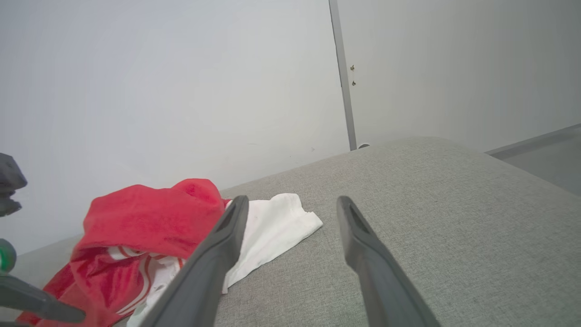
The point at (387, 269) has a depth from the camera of 68 millimetres.
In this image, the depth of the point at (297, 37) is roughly 478 millimetres.
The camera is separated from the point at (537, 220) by 198 millimetres.
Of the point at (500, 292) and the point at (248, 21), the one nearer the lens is the point at (500, 292).
